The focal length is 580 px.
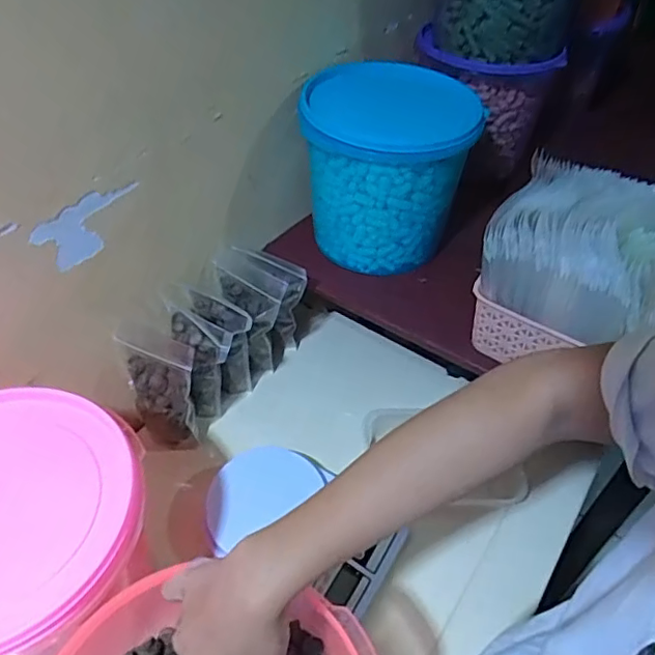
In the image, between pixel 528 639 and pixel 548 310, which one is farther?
pixel 548 310

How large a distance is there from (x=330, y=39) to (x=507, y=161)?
31.4 cm

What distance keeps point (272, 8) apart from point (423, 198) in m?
0.33

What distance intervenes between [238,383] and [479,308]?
30.9cm

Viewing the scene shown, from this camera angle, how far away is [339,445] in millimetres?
734

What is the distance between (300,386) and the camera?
0.75 meters

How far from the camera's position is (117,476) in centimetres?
45.1

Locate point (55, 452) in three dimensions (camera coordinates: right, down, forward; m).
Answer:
(-0.214, 0.098, 0.454)

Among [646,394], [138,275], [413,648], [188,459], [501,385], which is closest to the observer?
[646,394]

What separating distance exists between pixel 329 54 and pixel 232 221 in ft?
0.96

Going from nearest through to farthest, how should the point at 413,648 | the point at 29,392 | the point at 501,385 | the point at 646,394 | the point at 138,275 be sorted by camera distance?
the point at 646,394, the point at 501,385, the point at 29,392, the point at 413,648, the point at 138,275

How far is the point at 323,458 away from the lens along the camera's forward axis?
0.72 meters

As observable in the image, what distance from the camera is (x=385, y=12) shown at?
72.3 cm

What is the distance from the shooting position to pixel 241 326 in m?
0.65

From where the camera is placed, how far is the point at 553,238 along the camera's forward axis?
561 millimetres

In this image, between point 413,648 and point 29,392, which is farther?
point 413,648

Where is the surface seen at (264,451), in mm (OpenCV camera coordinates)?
(-67, 133, 617)

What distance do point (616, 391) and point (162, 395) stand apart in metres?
0.44

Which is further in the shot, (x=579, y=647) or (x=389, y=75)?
(x=389, y=75)

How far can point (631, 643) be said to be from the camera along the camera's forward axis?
23.0cm

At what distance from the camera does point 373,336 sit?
80.4 centimetres

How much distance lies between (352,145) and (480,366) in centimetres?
27.5

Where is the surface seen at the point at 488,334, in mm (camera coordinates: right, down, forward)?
(172, 7, 616)
